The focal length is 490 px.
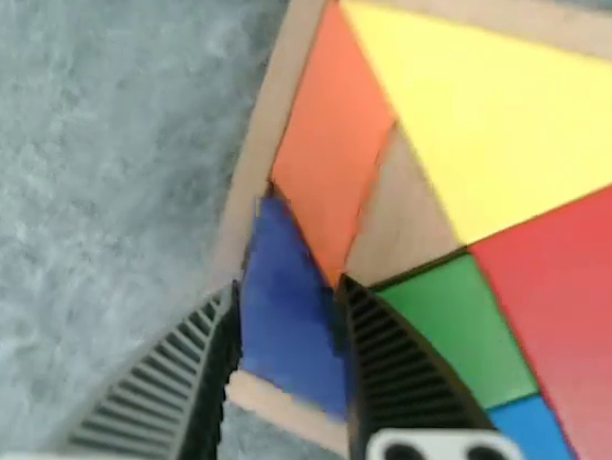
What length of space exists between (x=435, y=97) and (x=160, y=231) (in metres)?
0.09

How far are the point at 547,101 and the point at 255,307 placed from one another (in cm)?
8.9

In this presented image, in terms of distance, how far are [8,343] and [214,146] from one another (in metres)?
0.10

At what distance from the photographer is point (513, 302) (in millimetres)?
123

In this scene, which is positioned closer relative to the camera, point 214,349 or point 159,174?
point 214,349

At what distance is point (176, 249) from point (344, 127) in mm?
64

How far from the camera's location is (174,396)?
8.8 cm

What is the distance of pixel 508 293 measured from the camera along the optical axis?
0.405 feet

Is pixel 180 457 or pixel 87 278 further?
pixel 87 278

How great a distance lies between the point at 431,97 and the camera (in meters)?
0.13

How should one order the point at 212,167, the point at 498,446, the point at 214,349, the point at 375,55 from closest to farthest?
the point at 498,446, the point at 214,349, the point at 375,55, the point at 212,167

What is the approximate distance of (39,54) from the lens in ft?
0.53

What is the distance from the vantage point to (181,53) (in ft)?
0.50

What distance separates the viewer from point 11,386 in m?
0.17

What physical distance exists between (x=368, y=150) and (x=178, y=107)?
2.42 inches

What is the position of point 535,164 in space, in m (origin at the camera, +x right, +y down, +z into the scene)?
(0.055, -0.016, 0.121)

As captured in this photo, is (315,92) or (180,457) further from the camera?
(315,92)

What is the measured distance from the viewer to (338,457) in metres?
0.14

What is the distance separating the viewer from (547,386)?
0.12 meters

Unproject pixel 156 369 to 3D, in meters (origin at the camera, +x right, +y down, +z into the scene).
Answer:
(-0.029, 0.027, 0.094)

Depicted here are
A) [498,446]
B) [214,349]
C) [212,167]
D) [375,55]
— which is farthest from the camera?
[212,167]

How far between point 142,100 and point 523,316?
12.5 centimetres

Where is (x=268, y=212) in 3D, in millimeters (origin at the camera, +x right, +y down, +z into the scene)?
(-10, -5, 138)
